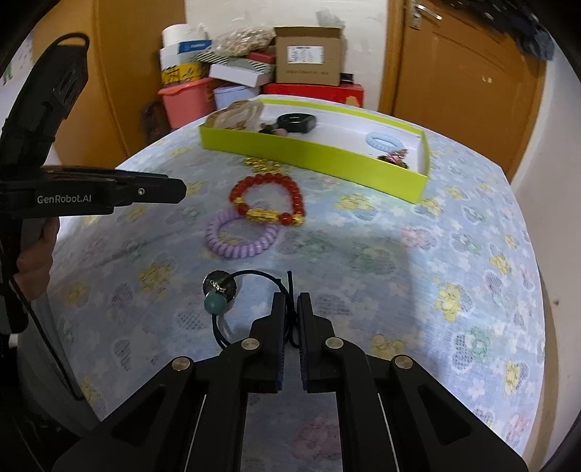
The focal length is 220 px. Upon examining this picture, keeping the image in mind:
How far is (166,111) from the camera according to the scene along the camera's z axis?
747mm

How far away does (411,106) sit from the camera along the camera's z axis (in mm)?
741

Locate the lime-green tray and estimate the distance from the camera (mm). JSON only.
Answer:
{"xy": [312, 154], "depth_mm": 208}

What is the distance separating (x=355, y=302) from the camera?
0.129m

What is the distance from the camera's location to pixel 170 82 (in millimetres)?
651

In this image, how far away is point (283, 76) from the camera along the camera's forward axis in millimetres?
691

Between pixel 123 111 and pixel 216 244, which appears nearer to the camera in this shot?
pixel 216 244

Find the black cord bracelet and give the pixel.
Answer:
[254,276]

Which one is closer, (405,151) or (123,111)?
(405,151)

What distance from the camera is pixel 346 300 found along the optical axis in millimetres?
130

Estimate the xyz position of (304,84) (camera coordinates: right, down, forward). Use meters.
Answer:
(0.058, -0.611, 0.700)

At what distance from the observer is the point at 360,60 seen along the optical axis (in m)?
0.681

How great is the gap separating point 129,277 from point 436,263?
0.780 ft

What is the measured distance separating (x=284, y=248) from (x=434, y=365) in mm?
128

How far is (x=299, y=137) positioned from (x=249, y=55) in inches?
26.29

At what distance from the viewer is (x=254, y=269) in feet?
0.480

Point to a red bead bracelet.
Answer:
[268, 200]

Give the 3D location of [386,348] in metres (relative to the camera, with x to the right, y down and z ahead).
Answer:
(0.056, 0.060, 0.109)

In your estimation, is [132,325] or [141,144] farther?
[141,144]

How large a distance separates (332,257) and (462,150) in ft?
1.227

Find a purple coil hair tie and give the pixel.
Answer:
[241, 236]
